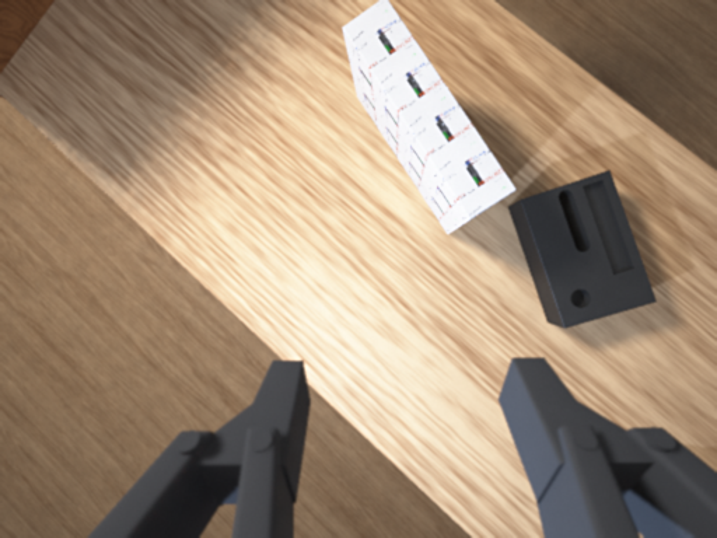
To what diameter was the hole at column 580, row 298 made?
around 23 mm

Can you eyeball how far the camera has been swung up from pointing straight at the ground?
around 6°

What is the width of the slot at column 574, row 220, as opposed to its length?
around 17 mm

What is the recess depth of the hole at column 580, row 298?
around 14 mm

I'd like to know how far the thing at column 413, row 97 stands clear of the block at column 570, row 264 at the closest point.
around 37 mm

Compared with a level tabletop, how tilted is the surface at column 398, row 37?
around 0°

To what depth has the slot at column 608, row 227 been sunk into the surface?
around 7 mm

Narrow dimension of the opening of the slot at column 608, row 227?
around 24 mm

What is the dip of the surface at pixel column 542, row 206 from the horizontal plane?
around 0°

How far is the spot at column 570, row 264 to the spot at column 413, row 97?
around 270 mm

